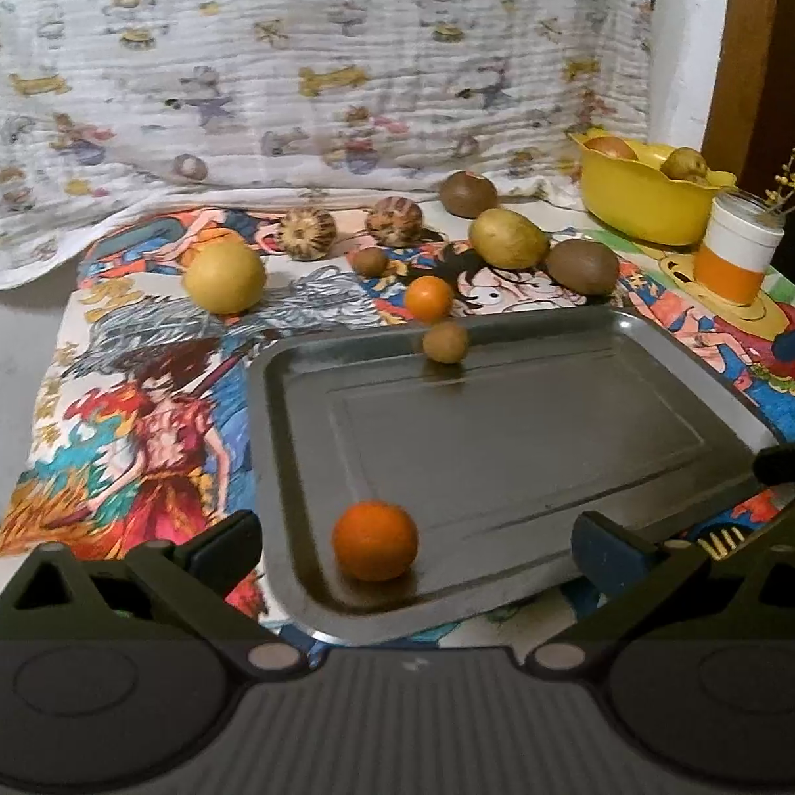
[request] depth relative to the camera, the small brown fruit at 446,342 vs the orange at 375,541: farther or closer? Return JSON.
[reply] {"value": "farther"}
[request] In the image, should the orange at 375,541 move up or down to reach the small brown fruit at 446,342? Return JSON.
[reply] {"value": "up"}
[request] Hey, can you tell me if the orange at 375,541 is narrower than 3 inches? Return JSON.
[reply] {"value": true}
